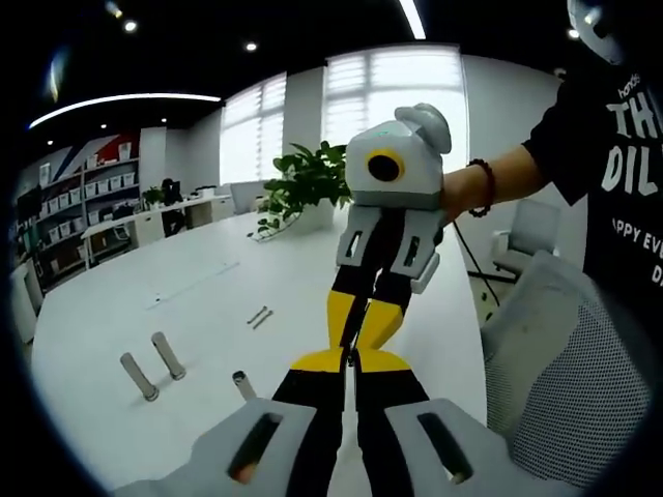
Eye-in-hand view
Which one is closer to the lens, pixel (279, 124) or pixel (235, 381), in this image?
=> pixel (235, 381)
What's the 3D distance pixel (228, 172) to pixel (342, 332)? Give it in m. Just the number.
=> 4.60
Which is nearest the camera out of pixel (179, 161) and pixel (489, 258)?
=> pixel (489, 258)
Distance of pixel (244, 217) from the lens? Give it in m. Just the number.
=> 1.16
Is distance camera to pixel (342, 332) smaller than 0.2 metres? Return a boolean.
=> True
